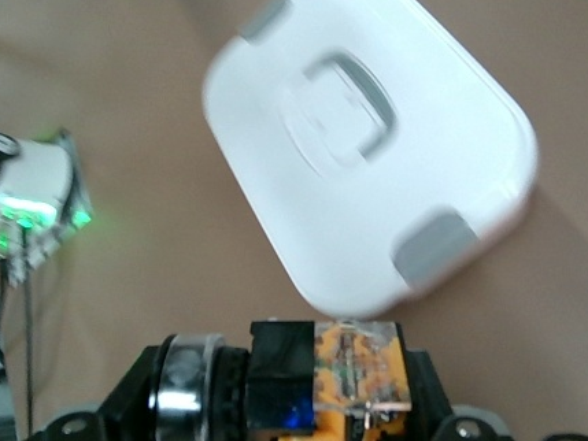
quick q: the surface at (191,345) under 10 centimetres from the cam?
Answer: no
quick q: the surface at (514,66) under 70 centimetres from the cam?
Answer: yes
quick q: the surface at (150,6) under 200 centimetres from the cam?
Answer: yes
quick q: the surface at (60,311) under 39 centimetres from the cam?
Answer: no
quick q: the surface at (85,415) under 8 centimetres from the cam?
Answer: no
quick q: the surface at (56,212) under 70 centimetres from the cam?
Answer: no
